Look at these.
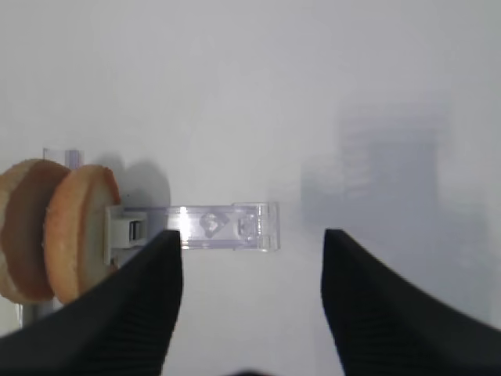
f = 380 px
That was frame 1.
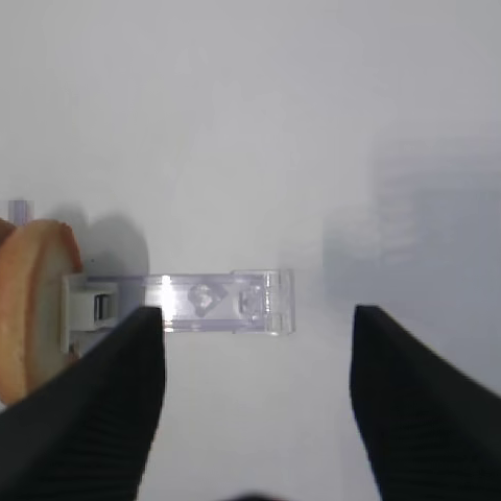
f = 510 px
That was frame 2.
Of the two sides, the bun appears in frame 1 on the left.
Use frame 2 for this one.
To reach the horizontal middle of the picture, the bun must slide right.
